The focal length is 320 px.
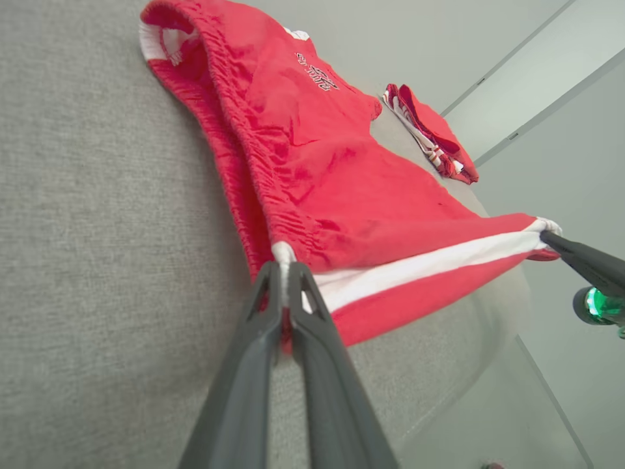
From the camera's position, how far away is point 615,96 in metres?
1.016

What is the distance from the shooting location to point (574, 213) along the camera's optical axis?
109.1 centimetres

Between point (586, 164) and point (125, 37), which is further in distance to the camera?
point (586, 164)

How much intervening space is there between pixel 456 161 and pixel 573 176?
2.887 feet

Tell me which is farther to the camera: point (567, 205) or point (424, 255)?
point (567, 205)

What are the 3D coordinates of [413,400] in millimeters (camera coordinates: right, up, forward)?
(61, -100, 191)

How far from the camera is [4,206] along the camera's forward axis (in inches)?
3.74

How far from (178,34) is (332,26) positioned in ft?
2.367

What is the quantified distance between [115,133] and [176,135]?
3.0 centimetres

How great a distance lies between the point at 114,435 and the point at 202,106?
0.154m

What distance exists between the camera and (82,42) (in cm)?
15.2

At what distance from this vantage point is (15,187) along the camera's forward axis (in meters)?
0.100

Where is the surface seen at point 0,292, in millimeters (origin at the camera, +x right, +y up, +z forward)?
(-92, -17, 85)

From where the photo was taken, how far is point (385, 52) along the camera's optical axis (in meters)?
0.921

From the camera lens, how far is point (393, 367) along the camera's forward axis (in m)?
0.195

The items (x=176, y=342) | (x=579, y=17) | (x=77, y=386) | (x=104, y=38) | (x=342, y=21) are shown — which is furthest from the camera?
(x=579, y=17)

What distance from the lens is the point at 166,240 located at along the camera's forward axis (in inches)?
5.09

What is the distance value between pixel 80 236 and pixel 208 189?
0.063 metres

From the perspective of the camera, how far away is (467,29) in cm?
95.4

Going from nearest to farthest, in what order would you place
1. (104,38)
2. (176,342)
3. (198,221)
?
(176,342) → (198,221) → (104,38)

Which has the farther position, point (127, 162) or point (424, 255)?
point (424, 255)

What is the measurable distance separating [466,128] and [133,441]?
1.384 m

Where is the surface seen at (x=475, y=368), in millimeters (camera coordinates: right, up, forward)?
(134, -110, 263)
